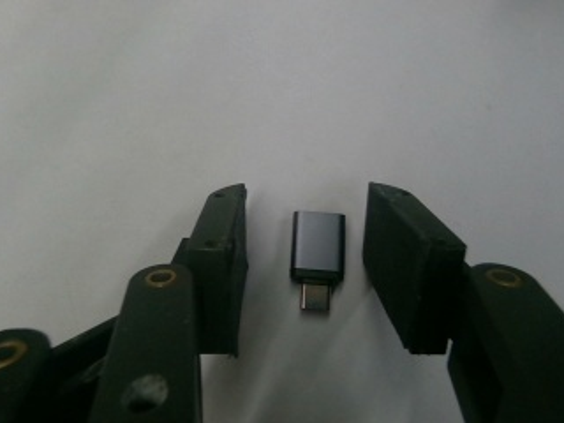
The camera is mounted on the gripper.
The 3D distance between pixel <300, 296> and pixel <134, 110> comes to 7.9cm.
The photo places pixel <265, 332> at a depth of 10.2cm.
Ranking pixel <214, 383> and pixel <118, 113> by depth, the farther comes out as pixel <118, 113>.
The distance from the camera to pixel <134, 110> is 12.1cm.
The distance between the camera and pixel <378, 302> comes out to 10.5cm.
From the viewpoint of this photo, pixel <300, 296> is 10.4cm away.
